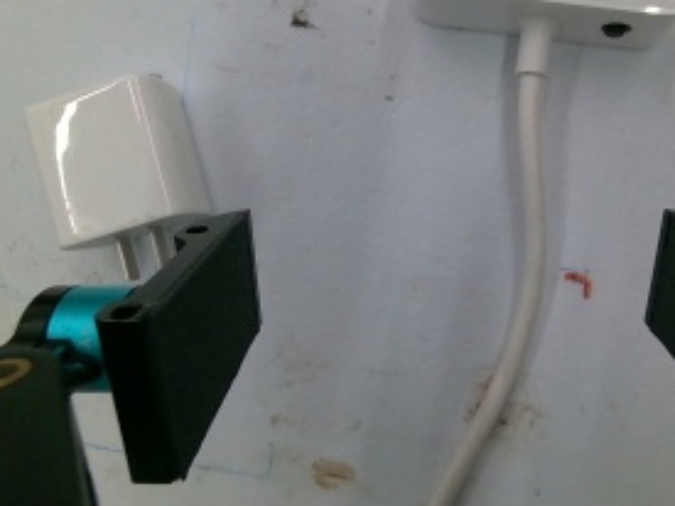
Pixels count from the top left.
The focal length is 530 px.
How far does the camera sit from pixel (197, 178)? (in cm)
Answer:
Pixel (197, 178) sits about 19.9 cm away.
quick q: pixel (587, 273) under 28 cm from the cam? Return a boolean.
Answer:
True
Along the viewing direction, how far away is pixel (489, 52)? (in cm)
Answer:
Maybe 17.9 cm.
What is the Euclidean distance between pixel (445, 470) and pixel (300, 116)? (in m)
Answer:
Just about 0.137 m.
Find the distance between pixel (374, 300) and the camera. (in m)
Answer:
Looks like 0.191 m.
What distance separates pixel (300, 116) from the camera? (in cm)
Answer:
About 19.4 cm.
